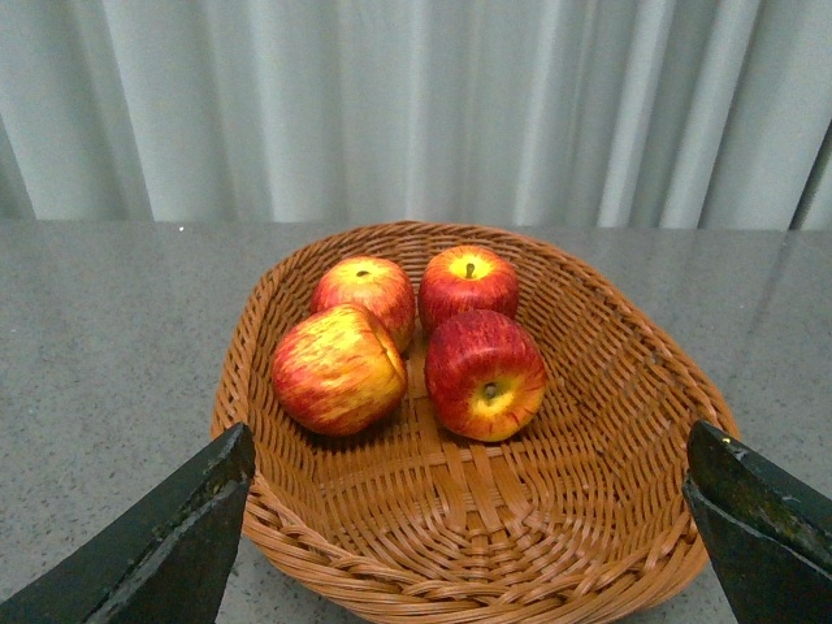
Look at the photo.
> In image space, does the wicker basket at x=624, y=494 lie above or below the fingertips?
below
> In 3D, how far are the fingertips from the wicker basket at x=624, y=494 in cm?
19.1
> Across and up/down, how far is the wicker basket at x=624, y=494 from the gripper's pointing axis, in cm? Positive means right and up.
9.4, -13.3
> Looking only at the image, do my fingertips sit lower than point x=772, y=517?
no
